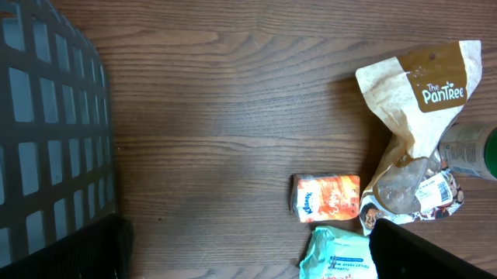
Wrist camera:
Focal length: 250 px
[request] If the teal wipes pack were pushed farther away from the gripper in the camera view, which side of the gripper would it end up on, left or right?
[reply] Right.
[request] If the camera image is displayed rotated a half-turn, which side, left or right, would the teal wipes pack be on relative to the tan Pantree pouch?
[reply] Right.
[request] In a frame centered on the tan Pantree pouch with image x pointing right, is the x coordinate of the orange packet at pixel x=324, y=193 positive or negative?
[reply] Negative.
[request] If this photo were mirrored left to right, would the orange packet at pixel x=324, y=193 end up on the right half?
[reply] No.
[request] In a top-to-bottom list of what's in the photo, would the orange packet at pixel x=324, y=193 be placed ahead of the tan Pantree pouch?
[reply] No.
